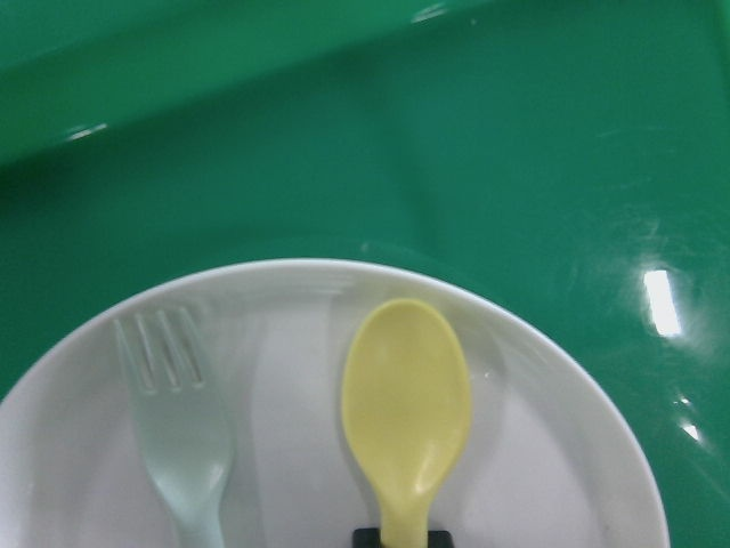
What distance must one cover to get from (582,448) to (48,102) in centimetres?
16.7

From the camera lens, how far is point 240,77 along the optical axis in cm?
13.4

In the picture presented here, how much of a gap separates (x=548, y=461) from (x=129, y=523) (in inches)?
4.59

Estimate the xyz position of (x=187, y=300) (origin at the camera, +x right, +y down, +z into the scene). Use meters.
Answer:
(-0.044, 0.006, 0.133)

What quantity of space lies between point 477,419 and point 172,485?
0.273ft

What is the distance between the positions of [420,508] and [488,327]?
1.95 inches

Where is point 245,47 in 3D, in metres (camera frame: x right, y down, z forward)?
(-0.030, -0.058, 0.133)

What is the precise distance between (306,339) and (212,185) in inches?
1.87

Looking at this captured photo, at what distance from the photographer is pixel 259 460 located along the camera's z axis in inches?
5.75

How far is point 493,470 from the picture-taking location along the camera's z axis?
0.477ft

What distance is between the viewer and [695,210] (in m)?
0.142

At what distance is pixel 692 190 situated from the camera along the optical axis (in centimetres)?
14.1

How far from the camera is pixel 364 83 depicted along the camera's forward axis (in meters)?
0.135

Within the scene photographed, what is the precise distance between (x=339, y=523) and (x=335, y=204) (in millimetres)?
88

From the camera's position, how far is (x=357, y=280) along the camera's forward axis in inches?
5.36

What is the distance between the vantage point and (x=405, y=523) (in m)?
0.134

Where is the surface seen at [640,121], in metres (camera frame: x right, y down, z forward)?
(0.072, -0.041, 0.138)

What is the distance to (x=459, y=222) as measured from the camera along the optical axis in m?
0.142
